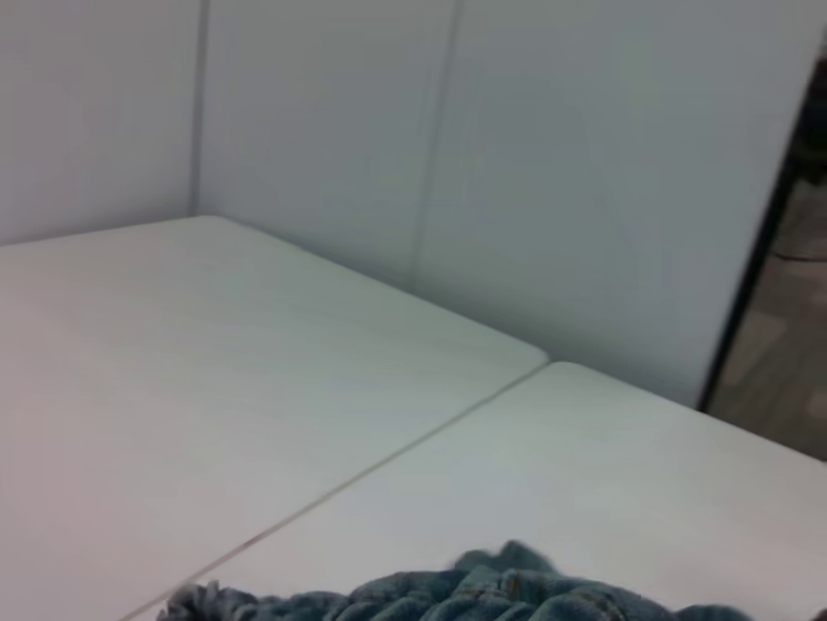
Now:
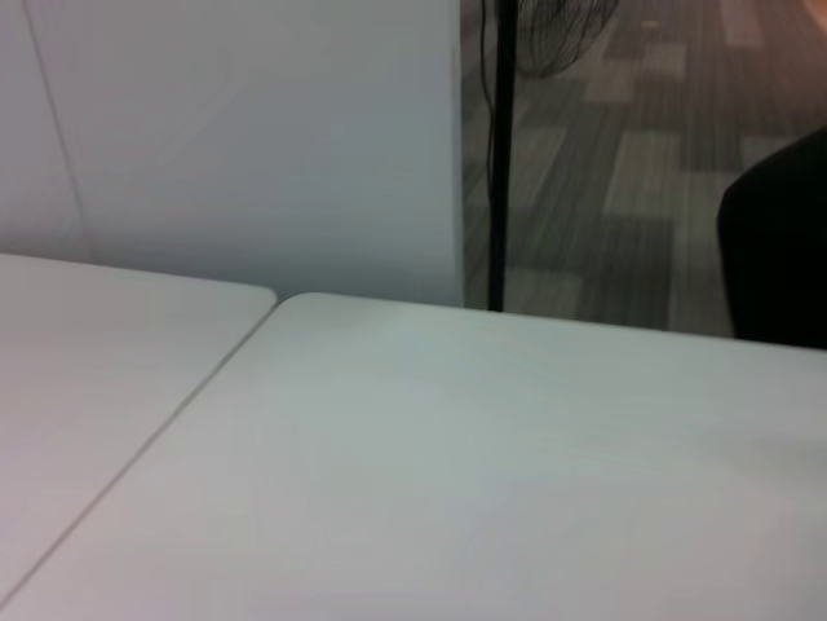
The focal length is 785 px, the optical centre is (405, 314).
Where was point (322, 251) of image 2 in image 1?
[591, 335]
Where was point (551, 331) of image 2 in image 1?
[776, 451]
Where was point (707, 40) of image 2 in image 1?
out of view
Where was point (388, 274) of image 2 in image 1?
[640, 369]
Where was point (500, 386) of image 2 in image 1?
[727, 473]
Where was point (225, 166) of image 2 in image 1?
[539, 249]
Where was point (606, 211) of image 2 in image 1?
[814, 409]
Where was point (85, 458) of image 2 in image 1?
[408, 414]
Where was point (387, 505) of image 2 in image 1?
[627, 517]
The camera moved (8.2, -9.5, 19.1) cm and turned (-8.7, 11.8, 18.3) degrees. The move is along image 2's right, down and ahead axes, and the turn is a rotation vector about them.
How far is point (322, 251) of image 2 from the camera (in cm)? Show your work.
In image 1: (591, 335)
Lens distortion: small
Corrected for the turn = (591, 335) rotated by (8.7, -11.8, -18.3) degrees = (408, 184)
Disparity in x = 408 - 322 = 86 px
Pixels from centre = 408 - 405 = 3 px
Depth = (focal length · move right - pixels from centre · move ahead) / disparity = (785 · 8.2 - 3 · 19.1) / 86 = (6437 - 57.3) / 86 = 6379.7 / 86 = 74.2 cm
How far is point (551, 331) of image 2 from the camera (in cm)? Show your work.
In image 1: (776, 451)
Lens distortion: small
Corrected for the turn = (776, 451) rotated by (8.7, -11.8, -18.3) degrees = (598, 237)
Disparity in y = 237 - 331 = -94 px
Pixels from centre = 237 - 314 = -77 px
Depth = (focal length · move down - pixels from centre · move ahead) / disparity = (785 · (-9.5) - (-77) · 19.1) / (-94) = (-7457.5 - (-1470.7)) / (-94) = -5986.8 / (-94) = 63.7 cm
